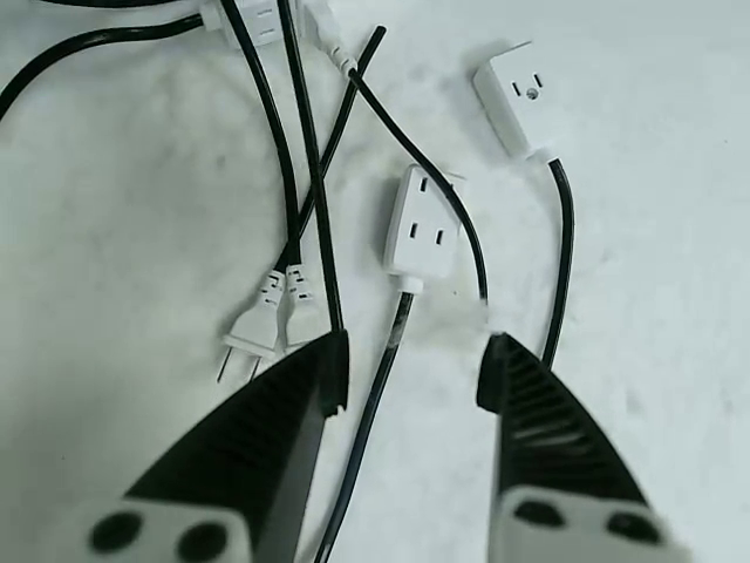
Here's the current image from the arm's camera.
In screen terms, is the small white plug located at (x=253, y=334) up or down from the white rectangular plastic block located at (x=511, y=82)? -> down
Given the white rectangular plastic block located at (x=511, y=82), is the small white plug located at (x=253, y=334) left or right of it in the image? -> left
